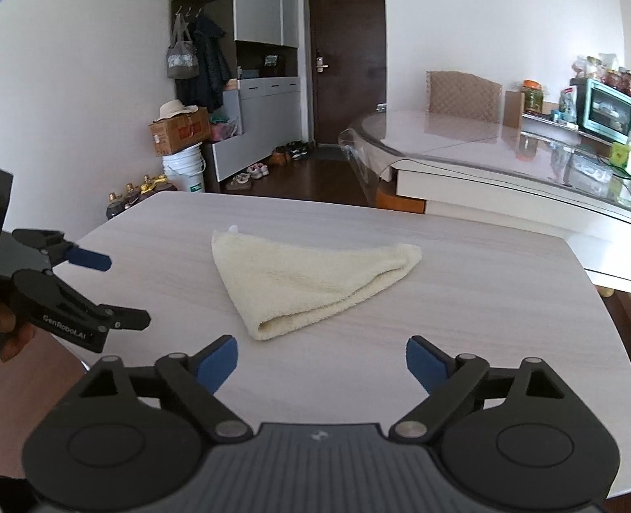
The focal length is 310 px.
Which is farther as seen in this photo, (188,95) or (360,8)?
(360,8)

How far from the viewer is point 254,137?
256.2 centimetres

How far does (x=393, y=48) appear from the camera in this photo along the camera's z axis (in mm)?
1480

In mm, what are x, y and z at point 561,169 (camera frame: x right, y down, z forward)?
(455, -167, 413)

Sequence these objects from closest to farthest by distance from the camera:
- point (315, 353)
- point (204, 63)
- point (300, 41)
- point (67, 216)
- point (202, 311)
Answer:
point (315, 353) < point (202, 311) < point (67, 216) < point (204, 63) < point (300, 41)

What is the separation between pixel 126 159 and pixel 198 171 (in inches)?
22.00

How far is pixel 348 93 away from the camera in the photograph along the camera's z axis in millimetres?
3067

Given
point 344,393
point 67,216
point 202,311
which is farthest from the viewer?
point 67,216

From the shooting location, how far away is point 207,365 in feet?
0.31

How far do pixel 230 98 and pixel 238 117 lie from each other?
18.6 centimetres

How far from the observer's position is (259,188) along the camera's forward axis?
7.955ft

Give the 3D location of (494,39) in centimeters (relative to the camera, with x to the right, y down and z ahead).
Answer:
(101.4, -126.8, 119.5)

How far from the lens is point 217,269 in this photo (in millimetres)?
341

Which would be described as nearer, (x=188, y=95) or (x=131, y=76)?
(x=131, y=76)

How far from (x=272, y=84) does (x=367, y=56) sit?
110.0 centimetres

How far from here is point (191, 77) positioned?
6.380 feet

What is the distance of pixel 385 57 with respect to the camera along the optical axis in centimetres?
268.6

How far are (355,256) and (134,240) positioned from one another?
339mm

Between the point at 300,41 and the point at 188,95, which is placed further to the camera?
the point at 300,41

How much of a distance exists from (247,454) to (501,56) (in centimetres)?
200.1

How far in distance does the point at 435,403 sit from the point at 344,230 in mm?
356

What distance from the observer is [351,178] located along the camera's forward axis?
8.413ft

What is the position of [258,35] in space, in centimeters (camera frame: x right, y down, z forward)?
(-51.7, -198.0, 217.8)
